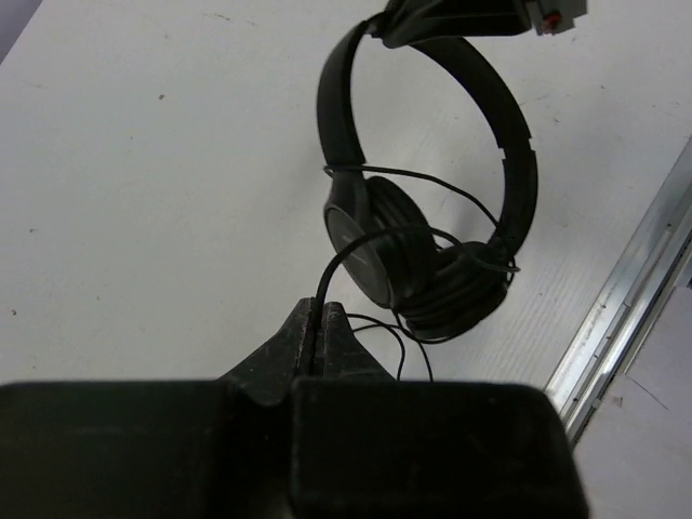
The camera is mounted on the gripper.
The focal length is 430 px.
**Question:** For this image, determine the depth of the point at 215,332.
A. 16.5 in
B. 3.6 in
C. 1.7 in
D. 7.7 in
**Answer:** A

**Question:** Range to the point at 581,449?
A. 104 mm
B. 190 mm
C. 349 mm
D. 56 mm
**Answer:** C

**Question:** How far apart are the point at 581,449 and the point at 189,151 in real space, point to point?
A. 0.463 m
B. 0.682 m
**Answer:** A

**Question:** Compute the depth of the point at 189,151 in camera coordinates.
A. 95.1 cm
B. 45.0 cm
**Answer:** B

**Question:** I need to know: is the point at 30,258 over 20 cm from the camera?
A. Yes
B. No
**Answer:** A

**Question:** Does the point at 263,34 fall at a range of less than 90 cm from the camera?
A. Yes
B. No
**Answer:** A

